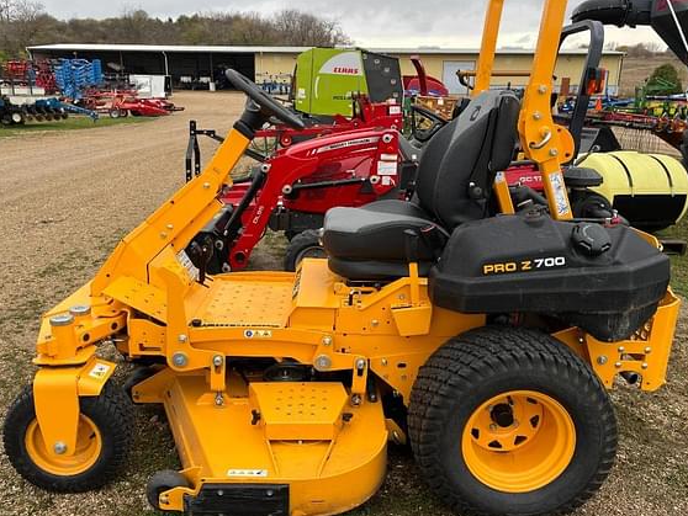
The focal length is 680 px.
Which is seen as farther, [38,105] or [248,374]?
[38,105]

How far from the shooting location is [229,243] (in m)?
5.44

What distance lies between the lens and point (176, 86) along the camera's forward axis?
56.9 metres

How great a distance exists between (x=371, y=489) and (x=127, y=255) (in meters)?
1.57

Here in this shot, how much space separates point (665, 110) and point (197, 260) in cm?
1167

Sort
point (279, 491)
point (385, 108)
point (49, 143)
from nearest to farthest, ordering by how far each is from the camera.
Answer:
1. point (279, 491)
2. point (385, 108)
3. point (49, 143)

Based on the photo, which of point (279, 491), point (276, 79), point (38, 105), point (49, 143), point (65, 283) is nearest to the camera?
point (279, 491)

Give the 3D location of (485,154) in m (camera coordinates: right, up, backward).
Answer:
(0.60, 0.44, -2.88)

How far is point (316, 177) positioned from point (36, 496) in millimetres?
3599

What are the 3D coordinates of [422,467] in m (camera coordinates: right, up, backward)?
(0.31, -0.84, -2.71)

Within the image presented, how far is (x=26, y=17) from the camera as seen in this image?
7493 centimetres

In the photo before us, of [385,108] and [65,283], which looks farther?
[385,108]

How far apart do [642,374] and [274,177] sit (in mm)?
3225

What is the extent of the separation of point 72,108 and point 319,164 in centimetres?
2068

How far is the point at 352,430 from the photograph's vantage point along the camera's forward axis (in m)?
2.83

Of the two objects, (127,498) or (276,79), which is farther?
(276,79)

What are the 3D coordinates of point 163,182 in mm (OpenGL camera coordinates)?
(-3057, 1272, -11418)

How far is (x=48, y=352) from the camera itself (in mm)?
2799

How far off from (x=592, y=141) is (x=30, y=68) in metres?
20.9

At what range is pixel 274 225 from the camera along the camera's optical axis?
5.92 metres

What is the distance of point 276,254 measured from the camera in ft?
23.0

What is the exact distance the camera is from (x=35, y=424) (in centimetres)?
284

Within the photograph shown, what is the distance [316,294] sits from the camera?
9.98 ft
